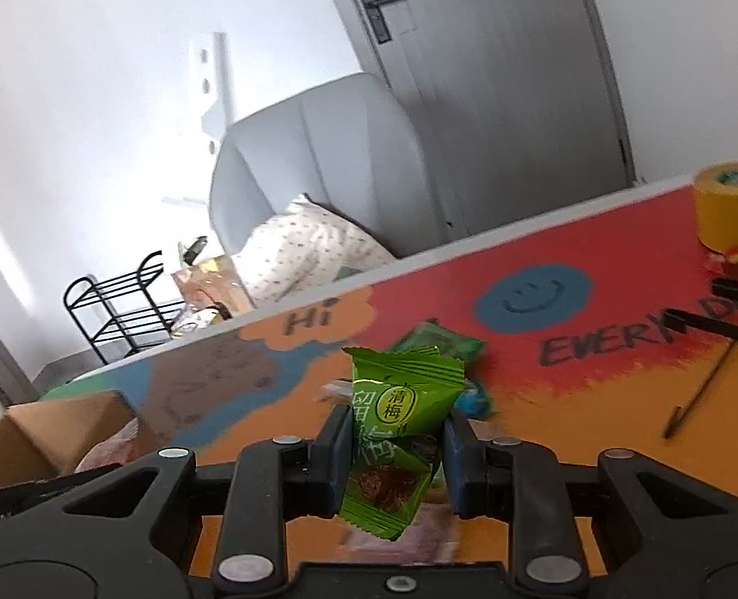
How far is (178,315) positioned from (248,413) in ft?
5.86

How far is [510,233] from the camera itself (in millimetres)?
510

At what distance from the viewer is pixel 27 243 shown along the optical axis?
230.1cm

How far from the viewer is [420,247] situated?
1.01 m

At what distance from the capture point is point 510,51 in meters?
1.68

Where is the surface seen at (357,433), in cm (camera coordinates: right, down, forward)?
(-0.3, 3.4, 13.1)

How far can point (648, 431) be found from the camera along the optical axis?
25.0cm

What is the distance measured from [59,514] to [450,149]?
1.95m

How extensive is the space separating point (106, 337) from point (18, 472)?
2.37 metres

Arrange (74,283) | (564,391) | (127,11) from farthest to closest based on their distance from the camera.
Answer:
(74,283), (127,11), (564,391)

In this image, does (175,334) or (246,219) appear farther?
(175,334)

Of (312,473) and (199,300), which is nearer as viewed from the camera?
(312,473)

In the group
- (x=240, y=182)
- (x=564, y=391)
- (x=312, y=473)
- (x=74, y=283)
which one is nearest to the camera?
(x=312, y=473)

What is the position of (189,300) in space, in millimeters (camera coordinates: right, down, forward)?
(-689, 5, 1943)

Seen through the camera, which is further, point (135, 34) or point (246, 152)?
point (135, 34)

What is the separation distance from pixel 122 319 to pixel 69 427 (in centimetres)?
235.4

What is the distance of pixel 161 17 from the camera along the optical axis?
1.71 metres

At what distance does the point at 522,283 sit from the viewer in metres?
0.42

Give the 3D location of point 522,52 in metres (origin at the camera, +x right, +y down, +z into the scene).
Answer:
(0.539, -0.885, 1.671)

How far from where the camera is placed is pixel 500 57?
1693mm

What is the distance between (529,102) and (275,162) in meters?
1.12

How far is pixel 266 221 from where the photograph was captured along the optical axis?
3.579ft

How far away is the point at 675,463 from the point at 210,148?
6.318 ft
